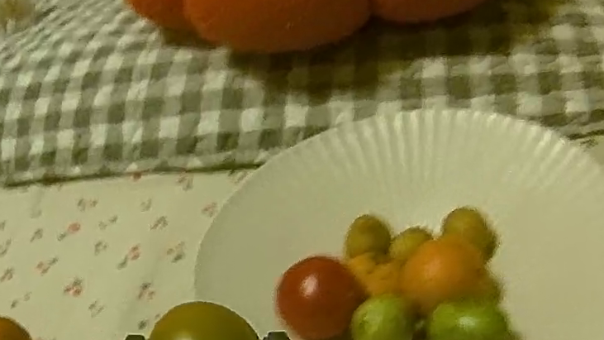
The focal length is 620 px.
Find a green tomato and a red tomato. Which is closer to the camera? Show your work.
Green tomato: pixel (471, 332), depth ≈ 22.4 cm
Red tomato: pixel (320, 294), depth ≈ 25.8 cm
Compare the depths: 22.4 < 25.8
Closer to the camera: green tomato
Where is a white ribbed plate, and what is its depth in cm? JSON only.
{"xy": [568, 257], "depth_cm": 25.1}
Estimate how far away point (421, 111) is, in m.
0.350
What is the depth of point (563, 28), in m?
0.364
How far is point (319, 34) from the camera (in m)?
0.385
